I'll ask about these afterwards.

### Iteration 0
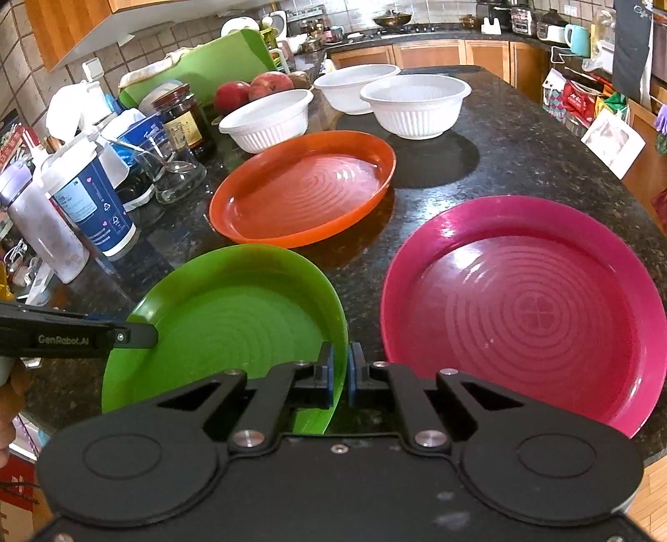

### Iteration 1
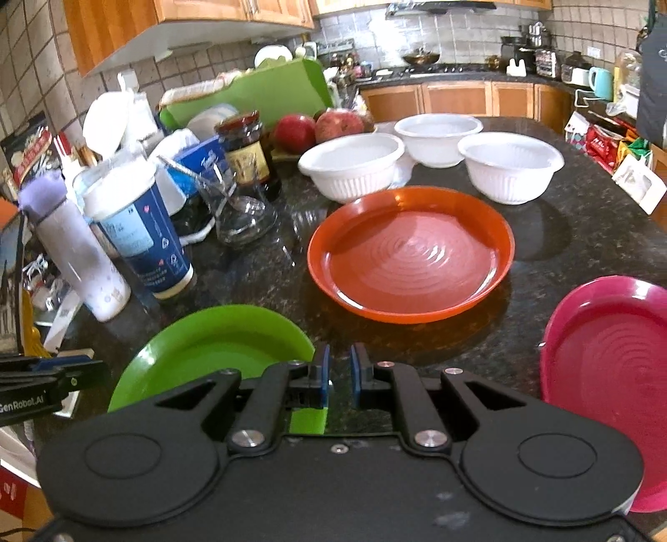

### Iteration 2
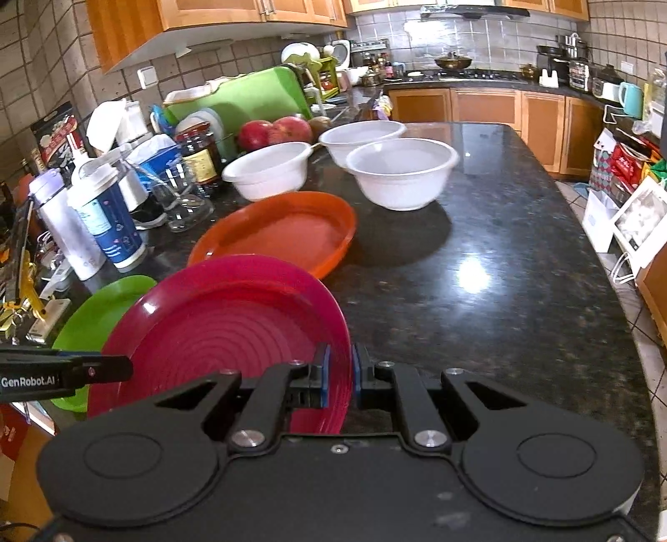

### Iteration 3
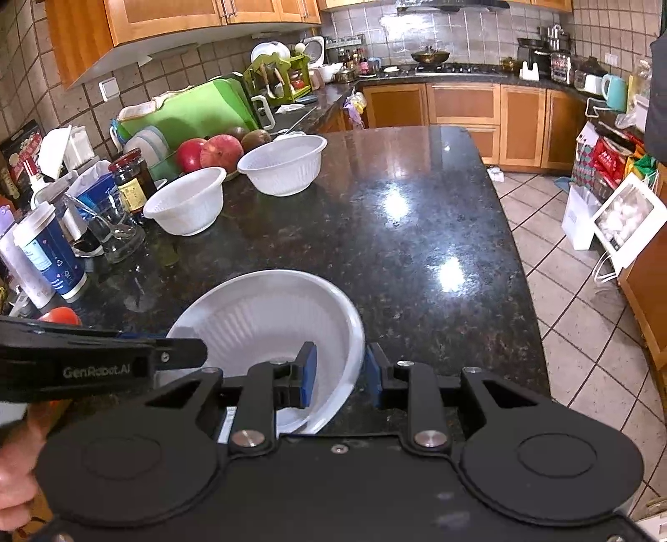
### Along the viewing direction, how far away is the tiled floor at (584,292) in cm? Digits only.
133.5

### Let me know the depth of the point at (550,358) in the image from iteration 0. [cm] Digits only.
13.7

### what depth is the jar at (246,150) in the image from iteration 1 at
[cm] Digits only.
37.8

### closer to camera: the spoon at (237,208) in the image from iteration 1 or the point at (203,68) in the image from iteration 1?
spoon at (237,208) in the image from iteration 1

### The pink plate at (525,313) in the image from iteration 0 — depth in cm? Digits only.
16.0

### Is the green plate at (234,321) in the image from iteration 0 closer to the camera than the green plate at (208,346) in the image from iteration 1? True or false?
True.

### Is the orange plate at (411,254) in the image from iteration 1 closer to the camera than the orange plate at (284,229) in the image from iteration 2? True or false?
True.

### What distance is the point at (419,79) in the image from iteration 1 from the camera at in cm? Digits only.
205.0

